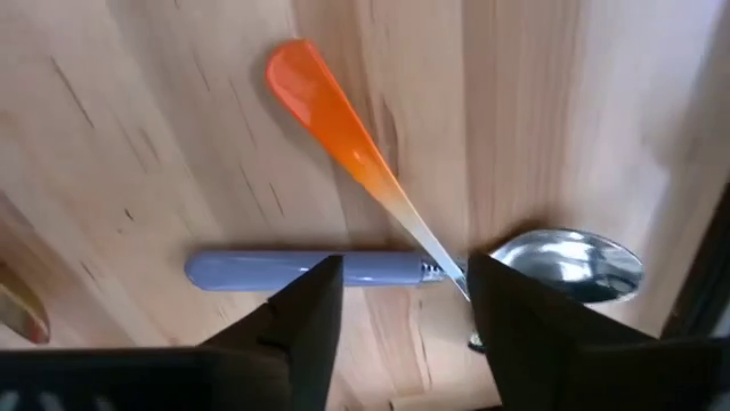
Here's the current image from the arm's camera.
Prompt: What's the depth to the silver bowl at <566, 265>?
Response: Maybe 15.0 centimeters.

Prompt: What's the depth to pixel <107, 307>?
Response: Maybe 15.1 centimeters.

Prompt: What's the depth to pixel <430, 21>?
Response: Maybe 10.2 centimeters.

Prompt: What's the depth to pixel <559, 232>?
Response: Maybe 14.7 centimeters.

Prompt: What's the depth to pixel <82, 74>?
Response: Maybe 10.1 centimeters.

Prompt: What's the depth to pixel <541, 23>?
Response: Maybe 10.5 centimeters.

